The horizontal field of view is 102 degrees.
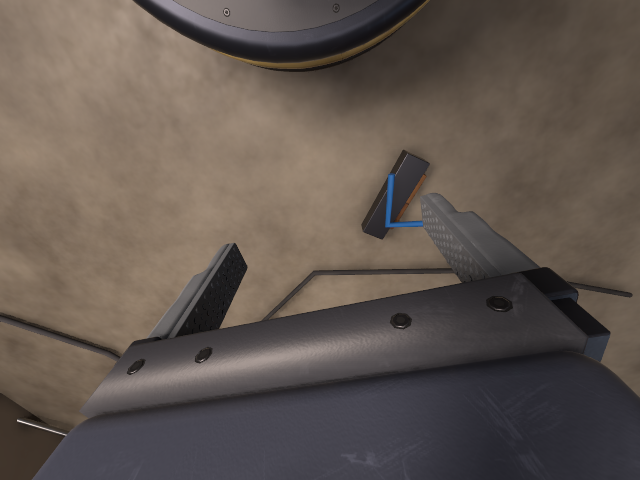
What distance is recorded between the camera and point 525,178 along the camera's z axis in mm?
646

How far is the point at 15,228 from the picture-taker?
30.48 inches

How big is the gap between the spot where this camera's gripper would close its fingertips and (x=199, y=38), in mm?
344

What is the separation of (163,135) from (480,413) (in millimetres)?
765

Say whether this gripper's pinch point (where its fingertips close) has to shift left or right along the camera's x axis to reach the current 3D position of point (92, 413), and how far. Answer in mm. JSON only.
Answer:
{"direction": "left", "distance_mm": 59}

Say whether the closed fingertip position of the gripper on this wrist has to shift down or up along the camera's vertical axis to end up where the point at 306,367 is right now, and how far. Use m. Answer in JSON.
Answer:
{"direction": "down", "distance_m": 0.030}

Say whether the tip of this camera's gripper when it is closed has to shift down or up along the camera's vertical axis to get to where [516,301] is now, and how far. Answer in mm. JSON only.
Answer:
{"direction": "down", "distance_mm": 16}

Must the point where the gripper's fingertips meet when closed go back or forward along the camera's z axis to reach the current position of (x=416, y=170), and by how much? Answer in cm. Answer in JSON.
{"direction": "forward", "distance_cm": 44.6}

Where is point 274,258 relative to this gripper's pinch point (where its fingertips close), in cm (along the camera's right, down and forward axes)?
(-14.3, 6.0, 63.7)

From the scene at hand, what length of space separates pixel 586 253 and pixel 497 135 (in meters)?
0.473

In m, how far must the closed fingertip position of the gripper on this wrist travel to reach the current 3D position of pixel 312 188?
0.540

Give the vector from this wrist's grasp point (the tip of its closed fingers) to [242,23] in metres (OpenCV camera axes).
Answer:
(-0.098, -0.259, 0.159)

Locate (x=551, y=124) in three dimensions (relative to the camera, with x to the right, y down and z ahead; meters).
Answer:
(0.520, -0.260, 0.584)

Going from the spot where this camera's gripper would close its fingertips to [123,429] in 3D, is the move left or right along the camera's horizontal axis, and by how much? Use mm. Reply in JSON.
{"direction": "left", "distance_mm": 45}

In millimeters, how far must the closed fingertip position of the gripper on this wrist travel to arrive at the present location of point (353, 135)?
521

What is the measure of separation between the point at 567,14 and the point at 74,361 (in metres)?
1.863

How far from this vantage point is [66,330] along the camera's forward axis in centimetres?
99.3

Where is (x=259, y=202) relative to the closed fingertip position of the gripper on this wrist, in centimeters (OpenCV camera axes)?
(-16.8, -9.8, 54.8)

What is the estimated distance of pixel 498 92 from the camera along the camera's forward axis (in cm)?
55.8

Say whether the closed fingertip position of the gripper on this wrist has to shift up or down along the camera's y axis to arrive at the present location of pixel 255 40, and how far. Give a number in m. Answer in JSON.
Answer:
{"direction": "up", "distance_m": 0.245}
